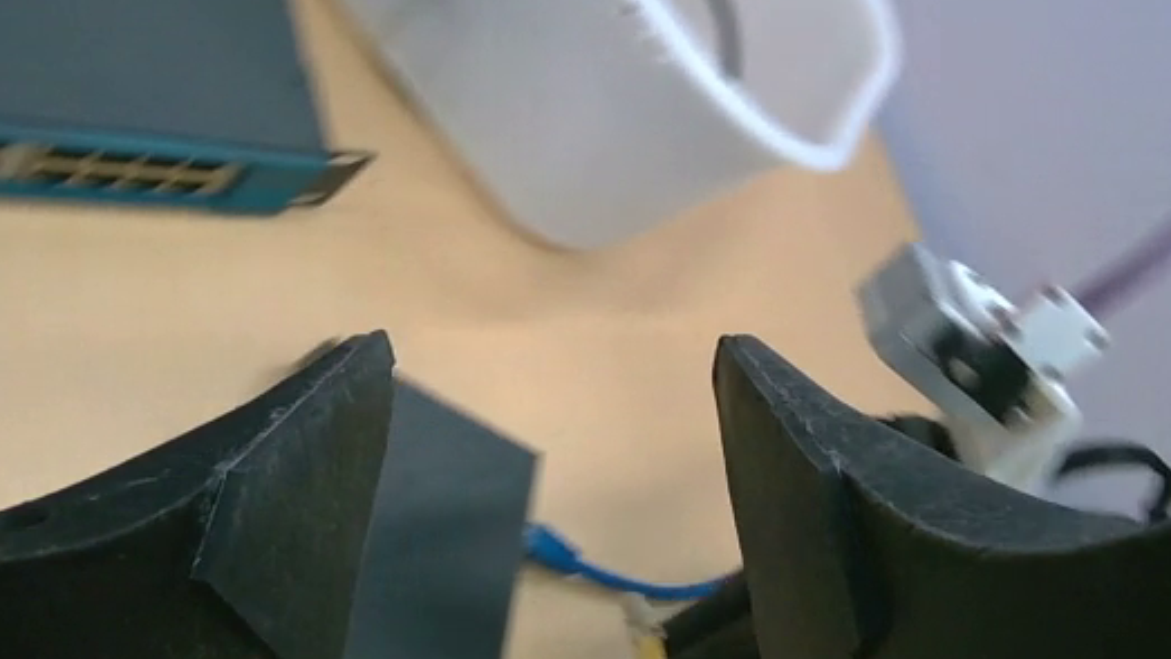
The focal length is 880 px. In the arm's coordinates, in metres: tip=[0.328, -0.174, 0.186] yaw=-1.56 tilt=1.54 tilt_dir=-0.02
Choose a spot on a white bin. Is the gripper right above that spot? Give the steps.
White bin: at (560, 61)
Spot straight below the gripper: (166, 585)
Error right in the picture ≈ 0.067 m
Error up in the picture ≈ 0.195 m
Picture right, in the arm's axes = (cos(yaw), sin(yaw)) = (cos(-1.56), sin(-1.56)) = (0.011, -1.000)
Picture up, in the arm's axes = (-sin(yaw), cos(yaw)) = (1.000, 0.011)
Move = error right * picture right + error up * picture up = 0.067 * (0.011, -1.000) + 0.195 * (1.000, 0.011) = (0.196, -0.065) m
Target = tip + move = (0.328, -0.174) + (0.196, -0.065) = (0.524, -0.239) m
Length of the move = sqrt(0.196^2 + (-0.065)^2) = 0.206 m
Lined up (within 0.02 m)? 0.206 >= 0.02, so no
